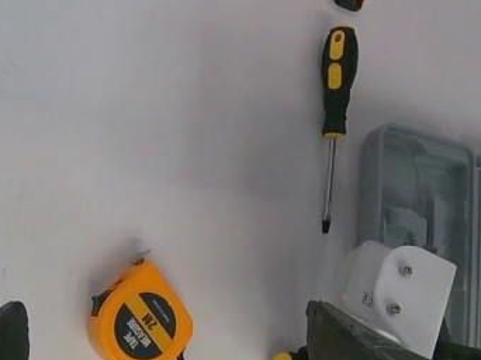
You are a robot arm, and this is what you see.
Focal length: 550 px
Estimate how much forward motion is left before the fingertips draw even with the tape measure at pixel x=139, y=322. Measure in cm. about 9.4 cm
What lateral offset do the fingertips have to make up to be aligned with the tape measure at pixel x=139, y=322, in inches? left: 0.7 in
